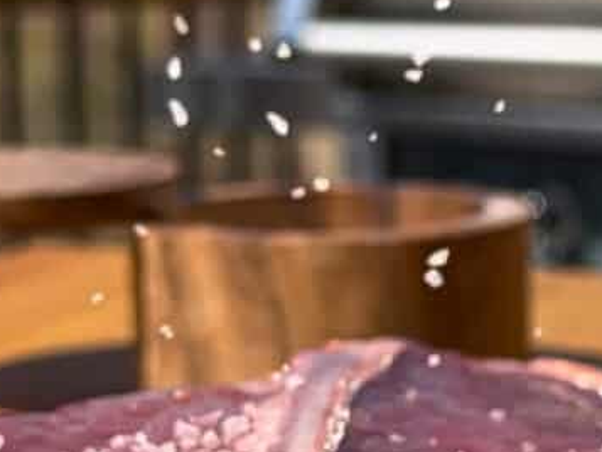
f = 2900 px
Query: Next: overall length of the wooden bowl. I need it in m. Roughly is fine. Digits only.
Result: 0.09
Query: Estimate how far from the lens the wooden bowl is. I need it in m. Roughly is fine. Digits only.
Result: 0.66
